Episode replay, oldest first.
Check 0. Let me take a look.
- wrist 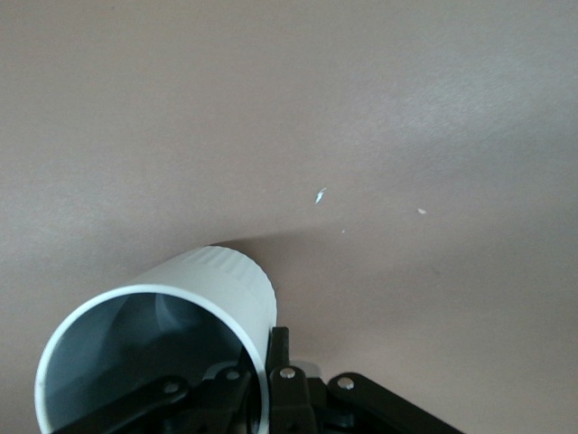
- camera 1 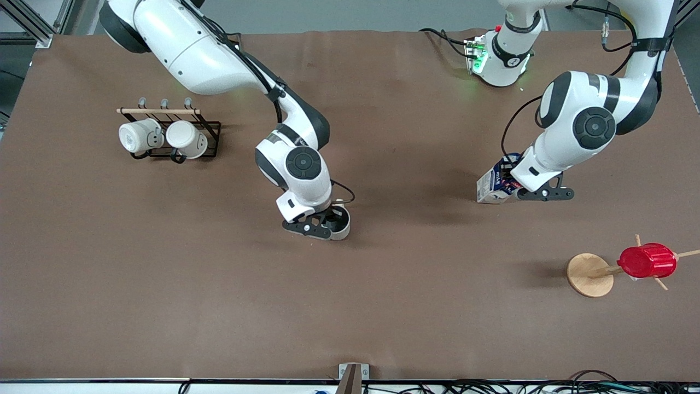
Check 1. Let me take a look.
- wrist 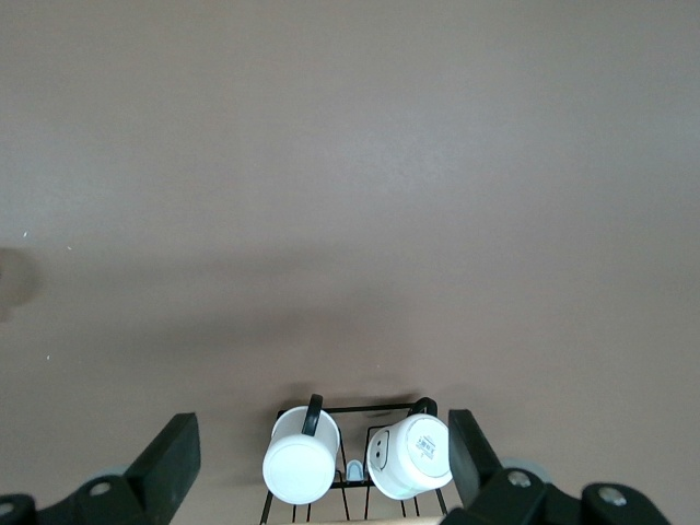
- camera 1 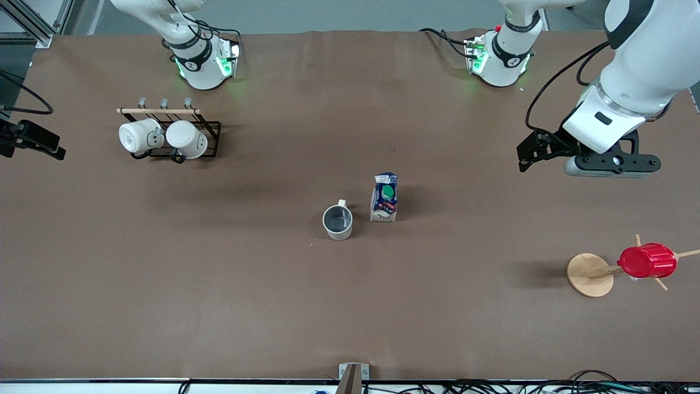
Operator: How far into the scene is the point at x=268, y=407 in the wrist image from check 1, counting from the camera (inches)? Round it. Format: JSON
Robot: {"answer_in": 25}
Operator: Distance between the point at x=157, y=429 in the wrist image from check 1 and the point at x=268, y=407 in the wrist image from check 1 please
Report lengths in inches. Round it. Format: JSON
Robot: {"answer_in": 7}
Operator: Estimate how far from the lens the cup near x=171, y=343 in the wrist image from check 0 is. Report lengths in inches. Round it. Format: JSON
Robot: {"answer_in": 8}
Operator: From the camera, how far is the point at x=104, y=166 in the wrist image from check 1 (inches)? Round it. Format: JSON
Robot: {"answer_in": 23}
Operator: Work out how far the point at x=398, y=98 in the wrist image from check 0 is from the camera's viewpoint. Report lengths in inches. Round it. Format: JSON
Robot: {"answer_in": 8}
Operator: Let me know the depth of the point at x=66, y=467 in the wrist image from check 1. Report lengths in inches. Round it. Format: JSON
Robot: {"answer_in": 26}
